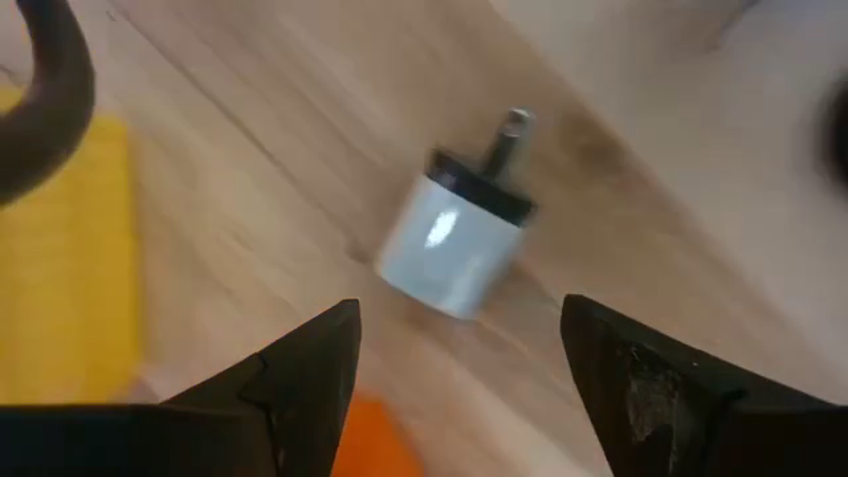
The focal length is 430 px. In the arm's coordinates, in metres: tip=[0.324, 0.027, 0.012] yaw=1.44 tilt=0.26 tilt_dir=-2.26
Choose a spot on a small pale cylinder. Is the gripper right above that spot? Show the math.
Small pale cylinder: at (451, 245)
Going straight down, the gripper lands at: (466, 317)
Gap right in the picture ≈ -0.004 m
Gap up in the picture ≈ 0.020 m
Picture right, in the arm's axes = (cos(yaw), sin(yaw)) = (cos(1.44), sin(1.44)) = (0.130, 0.991)
Picture up, in the arm's axes = (-sin(yaw), cos(yaw)) = (-0.991, 0.130)
Move = gap right × picture right + gap up × picture up = -0.004 × (0.130, 0.991) + 0.020 × (-0.991, 0.130) = (-0.020, -0.001) m
New position = tip + move = (0.324, 0.027) + (-0.020, -0.001) = (0.304, 0.026) m
Distance to move = √((-0.020)² + (-0.001)²) = 0.02002 m
Lined up (within 0.02 m)? 0.02002 ≥ 0.02, so no
